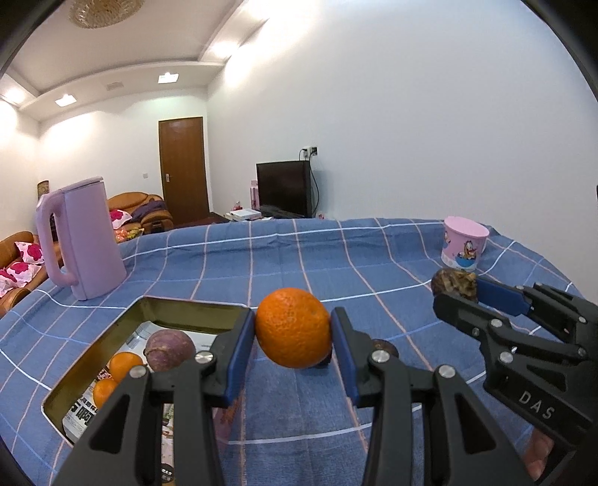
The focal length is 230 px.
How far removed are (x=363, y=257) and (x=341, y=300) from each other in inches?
5.75

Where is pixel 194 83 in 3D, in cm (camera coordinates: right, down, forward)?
(-180.9, -319.7, 304.7)

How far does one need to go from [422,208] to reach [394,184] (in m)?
0.216

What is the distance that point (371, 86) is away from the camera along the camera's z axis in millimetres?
1036

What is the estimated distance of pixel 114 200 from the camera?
9.202ft

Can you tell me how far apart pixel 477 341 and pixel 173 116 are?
4.707 meters

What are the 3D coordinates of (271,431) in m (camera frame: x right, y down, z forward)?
(-0.016, 0.133, 0.135)

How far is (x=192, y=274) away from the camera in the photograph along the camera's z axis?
38.0 cm

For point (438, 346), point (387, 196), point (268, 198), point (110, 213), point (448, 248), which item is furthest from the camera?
point (110, 213)

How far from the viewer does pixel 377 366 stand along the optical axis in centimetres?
7.1

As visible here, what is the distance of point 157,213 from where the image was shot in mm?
2831

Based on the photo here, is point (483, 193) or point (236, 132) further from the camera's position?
point (236, 132)

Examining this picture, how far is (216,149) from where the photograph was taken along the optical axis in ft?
11.209

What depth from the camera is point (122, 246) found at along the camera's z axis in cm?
42.8

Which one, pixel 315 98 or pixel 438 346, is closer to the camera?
pixel 438 346

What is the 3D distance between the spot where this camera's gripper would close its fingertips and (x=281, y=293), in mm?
19

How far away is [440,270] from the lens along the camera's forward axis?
0.132 metres

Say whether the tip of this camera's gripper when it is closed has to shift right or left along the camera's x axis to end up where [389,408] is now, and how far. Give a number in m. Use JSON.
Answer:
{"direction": "right", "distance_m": 0.028}

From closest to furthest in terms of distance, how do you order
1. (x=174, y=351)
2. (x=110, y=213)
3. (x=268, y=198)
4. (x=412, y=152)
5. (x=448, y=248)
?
(x=174, y=351) → (x=448, y=248) → (x=412, y=152) → (x=268, y=198) → (x=110, y=213)

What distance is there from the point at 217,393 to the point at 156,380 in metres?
0.025

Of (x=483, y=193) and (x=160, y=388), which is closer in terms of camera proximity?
(x=160, y=388)

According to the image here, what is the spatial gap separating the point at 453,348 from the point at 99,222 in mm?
566

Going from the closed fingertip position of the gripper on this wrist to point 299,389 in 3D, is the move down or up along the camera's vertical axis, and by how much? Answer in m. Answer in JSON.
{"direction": "down", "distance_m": 0.081}

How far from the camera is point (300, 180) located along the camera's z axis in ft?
5.386

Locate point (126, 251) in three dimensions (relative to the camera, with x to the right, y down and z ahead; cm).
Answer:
(-37.9, -1.0, 42.2)

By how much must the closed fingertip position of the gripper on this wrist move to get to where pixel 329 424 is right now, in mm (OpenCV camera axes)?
(29, 95, 9)

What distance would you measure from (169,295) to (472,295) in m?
0.375
